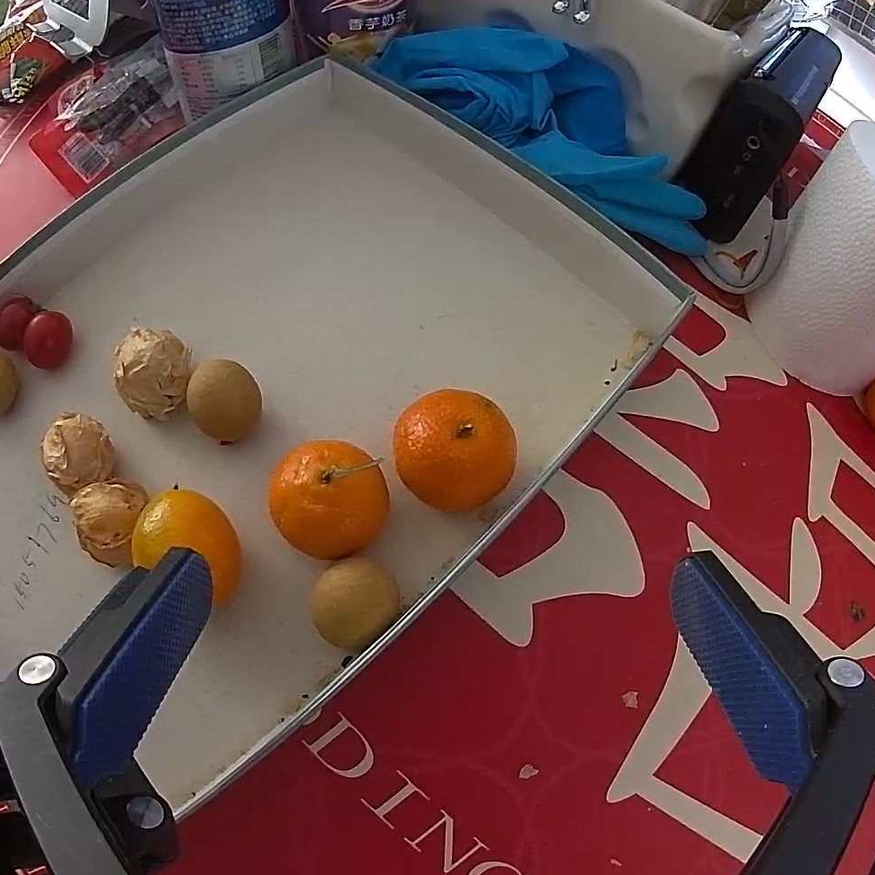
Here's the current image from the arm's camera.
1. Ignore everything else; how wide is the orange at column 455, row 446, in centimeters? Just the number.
3.6
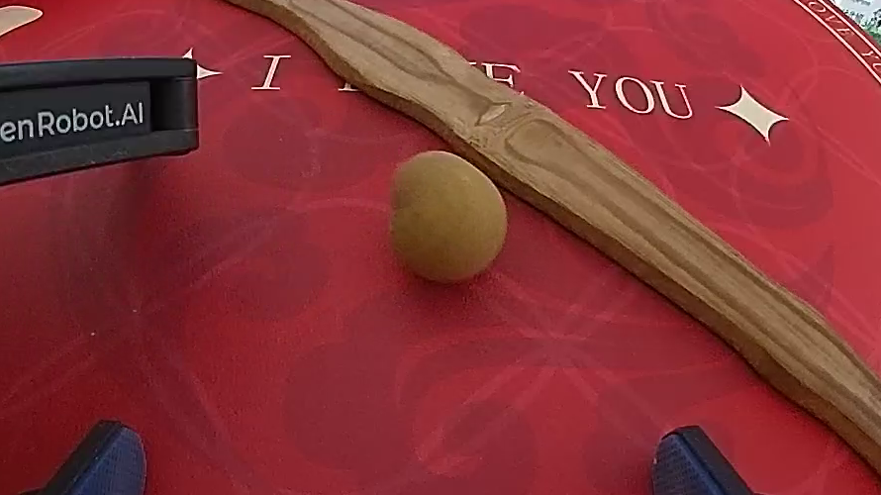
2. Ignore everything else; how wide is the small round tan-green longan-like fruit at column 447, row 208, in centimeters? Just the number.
2.4
